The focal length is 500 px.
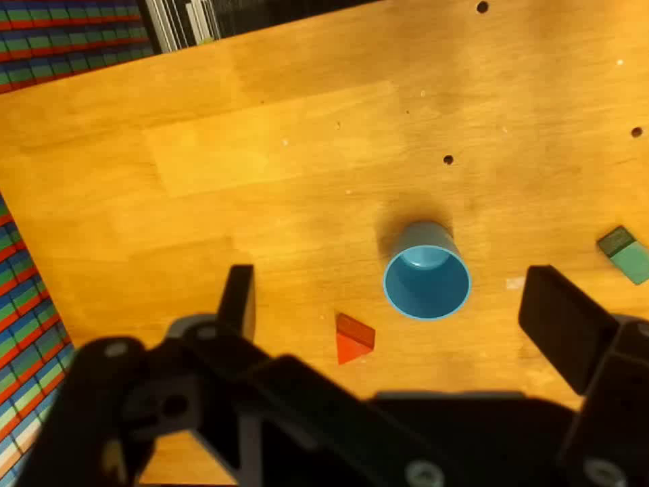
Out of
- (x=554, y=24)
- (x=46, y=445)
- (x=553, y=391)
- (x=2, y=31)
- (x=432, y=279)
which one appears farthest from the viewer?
(x=2, y=31)

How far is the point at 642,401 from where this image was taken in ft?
0.296

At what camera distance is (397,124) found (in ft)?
1.596

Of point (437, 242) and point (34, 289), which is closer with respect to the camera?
point (437, 242)

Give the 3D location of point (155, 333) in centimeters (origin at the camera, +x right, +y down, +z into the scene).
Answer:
(-22.4, 11.9, 64.6)

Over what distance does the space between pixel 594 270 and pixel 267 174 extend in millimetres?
349

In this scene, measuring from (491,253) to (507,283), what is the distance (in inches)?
1.55

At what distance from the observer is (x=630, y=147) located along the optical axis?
0.462 m

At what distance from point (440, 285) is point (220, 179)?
0.261 metres

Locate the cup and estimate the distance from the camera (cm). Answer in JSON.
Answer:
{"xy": [427, 291], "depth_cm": 51.9}

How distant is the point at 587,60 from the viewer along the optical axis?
439 mm

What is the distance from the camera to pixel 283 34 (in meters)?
0.471

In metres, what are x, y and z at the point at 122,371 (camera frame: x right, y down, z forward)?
(-0.040, 0.025, 0.096)

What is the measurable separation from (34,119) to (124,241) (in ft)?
0.551

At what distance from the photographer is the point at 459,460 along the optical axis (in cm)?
8.0

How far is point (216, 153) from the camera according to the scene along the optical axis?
52.9 cm

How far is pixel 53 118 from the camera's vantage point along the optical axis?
54.7 cm

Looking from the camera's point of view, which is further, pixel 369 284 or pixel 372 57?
pixel 369 284
